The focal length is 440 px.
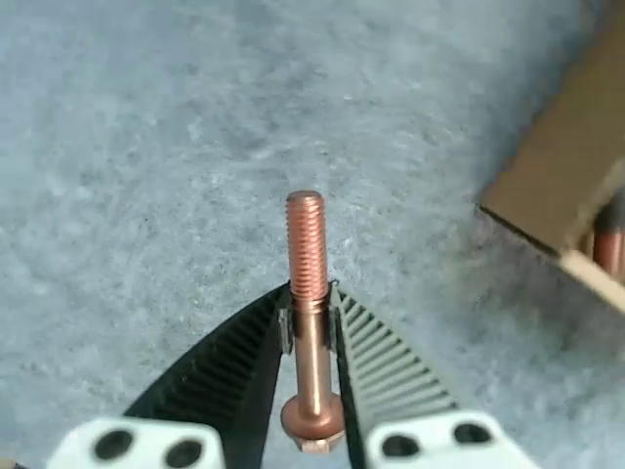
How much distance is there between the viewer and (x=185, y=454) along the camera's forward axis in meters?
0.075

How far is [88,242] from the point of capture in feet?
0.516

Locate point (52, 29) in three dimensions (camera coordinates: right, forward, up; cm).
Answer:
(-8.1, 13.7, 6.3)

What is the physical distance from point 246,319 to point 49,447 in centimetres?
12.8

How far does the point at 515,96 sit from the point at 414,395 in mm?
124

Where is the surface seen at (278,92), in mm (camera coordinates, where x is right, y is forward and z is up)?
(-12, 152, 49)

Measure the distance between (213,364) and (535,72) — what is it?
0.491 ft

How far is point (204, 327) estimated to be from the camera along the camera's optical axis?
0.568 ft

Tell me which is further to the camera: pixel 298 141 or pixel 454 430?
pixel 298 141

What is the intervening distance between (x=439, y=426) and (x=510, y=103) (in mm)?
129

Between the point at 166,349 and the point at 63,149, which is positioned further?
the point at 166,349

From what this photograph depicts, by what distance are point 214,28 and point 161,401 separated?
0.376ft

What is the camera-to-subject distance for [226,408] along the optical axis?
87 mm

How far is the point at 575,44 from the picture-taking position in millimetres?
160

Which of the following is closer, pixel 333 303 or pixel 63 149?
pixel 333 303

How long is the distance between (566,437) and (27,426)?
24.3 cm

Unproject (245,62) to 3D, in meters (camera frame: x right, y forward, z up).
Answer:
(-0.022, 0.148, 0.057)

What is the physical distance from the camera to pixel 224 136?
0.153m

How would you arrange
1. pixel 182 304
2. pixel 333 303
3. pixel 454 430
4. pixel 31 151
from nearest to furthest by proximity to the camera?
pixel 454 430, pixel 333 303, pixel 31 151, pixel 182 304

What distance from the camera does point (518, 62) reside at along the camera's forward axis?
6.27 inches

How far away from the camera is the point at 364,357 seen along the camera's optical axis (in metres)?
0.099

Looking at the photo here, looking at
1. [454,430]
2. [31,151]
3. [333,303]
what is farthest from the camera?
[31,151]

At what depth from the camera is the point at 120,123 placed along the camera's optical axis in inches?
5.81
